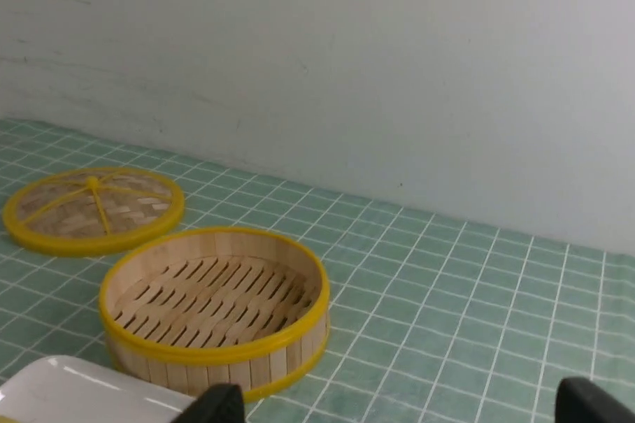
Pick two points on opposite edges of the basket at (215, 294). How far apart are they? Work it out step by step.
True span ≈ 21.9 cm
Opposite edges: (98, 301), (328, 321)
Span in the image = √((328 - 98)² + (321 - 301)²) = 231 px
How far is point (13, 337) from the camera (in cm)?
65.1
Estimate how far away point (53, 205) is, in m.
0.82
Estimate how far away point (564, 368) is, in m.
0.66
